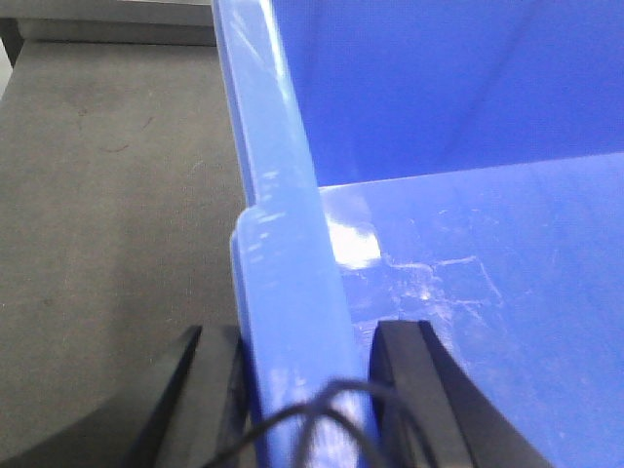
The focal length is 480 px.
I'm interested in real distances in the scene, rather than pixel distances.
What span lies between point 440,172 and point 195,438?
311 millimetres

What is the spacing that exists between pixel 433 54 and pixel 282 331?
19.1cm

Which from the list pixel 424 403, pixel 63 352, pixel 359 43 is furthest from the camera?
pixel 63 352

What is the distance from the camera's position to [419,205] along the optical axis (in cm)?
33.7

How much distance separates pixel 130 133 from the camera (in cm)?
70.3

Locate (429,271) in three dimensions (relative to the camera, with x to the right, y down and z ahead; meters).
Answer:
(0.082, 0.037, 0.305)

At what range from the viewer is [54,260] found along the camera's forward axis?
0.553 m

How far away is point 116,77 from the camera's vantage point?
0.773 meters

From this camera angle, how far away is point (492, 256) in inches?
12.48

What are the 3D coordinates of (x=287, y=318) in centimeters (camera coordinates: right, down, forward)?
(-0.2, 2.1, 9.6)

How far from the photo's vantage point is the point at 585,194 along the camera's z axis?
371 mm

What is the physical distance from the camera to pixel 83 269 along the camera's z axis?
547 millimetres

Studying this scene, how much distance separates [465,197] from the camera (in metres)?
0.347

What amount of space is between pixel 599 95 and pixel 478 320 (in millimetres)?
158

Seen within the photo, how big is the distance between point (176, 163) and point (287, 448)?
60.7 cm

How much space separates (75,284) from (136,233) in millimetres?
88

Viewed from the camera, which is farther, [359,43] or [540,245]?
[540,245]

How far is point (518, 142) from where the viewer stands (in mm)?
335

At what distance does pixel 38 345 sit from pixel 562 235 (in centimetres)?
47.4

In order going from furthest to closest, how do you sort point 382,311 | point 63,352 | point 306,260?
point 63,352, point 382,311, point 306,260

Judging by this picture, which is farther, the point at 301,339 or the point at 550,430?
the point at 550,430

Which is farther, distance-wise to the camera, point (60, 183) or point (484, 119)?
point (60, 183)

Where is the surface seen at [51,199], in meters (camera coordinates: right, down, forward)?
(-0.311, -0.017, 0.614)
